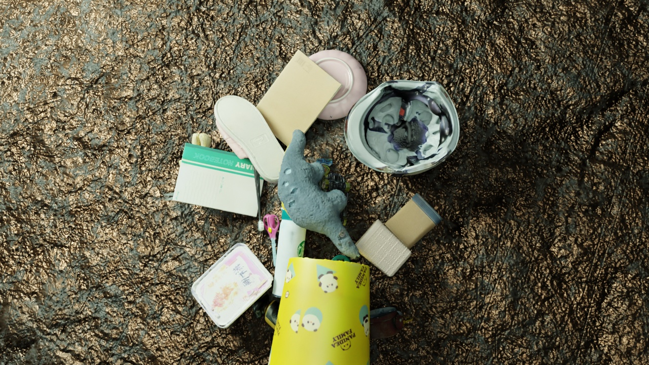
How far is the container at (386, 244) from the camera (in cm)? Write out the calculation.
Edge pixels: (365, 232), (402, 265)
Actual size across the line of sight ≈ 11.8 cm
Size in the image = sqrt((402 - 365)^2 + (265 - 232)^2) = 50 px
Focal length ≈ 470 px
Depth = focal length * actual size / size in the image = 470 * 11.8 / 50 = 110.9 cm
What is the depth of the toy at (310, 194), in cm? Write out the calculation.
Edge pixels: (285, 150), (357, 257)
Actual size across the line of sight ≈ 30.1 cm
Size in the image = sqrt((357 - 285)^2 + (257 - 150)^2) = 129 px
Depth = focal length * actual size / size in the image = 470 * 30.1 / 129 = 109.7 cm
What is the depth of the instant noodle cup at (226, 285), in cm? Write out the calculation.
Edge pixels: (204, 310), (259, 259)
Actual size across the line of sight ≈ 18.0 cm
Size in the image = sqrt((259 - 204)^2 + (310 - 259)^2) = 75 px
Depth = focal length * actual size / size in the image = 470 * 18.0 / 75 = 112.8 cm
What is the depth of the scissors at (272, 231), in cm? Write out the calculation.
Edge pixels: (264, 215), (275, 266)
Actual size across the line of sight ≈ 12.8 cm
Size in the image = sqrt((275 - 264)^2 + (266 - 215)^2) = 52 px
Depth = focal length * actual size / size in the image = 470 * 12.8 / 52 = 115.7 cm
